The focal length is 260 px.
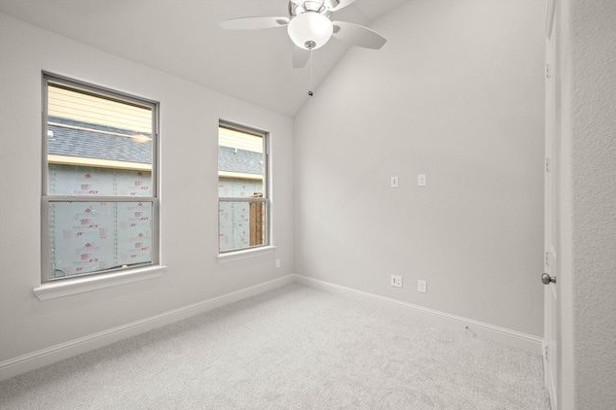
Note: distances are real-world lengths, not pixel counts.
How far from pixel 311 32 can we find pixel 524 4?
1847 mm

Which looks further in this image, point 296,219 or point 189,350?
point 296,219

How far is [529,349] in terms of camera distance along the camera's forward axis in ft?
6.63

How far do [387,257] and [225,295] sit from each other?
185 cm

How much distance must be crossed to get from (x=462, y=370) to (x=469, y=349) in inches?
13.3

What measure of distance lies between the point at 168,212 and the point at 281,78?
1.96 metres

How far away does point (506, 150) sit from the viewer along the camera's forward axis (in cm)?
212

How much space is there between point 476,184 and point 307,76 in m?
2.23

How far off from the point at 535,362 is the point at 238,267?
2.77m

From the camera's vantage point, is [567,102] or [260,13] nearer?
[567,102]

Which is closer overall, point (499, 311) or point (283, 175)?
point (499, 311)

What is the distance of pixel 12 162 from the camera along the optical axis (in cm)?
174

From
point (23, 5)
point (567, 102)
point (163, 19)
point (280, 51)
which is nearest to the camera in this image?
point (567, 102)

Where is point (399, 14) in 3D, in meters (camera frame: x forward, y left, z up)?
(2.72, -0.94, 1.98)

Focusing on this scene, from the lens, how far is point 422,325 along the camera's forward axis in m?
2.45

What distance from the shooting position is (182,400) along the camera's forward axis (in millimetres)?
1536

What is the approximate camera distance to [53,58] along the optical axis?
189 centimetres

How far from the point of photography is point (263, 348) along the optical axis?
2089mm

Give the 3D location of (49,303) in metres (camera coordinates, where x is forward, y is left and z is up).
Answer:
(1.87, 1.85, -0.71)

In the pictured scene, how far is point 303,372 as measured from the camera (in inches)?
70.4

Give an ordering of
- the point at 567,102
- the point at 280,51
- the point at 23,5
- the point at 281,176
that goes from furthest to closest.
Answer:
the point at 281,176 → the point at 280,51 → the point at 23,5 → the point at 567,102

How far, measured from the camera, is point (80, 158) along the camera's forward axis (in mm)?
2099

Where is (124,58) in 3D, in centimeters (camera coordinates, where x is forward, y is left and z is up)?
(223, 156, 124)
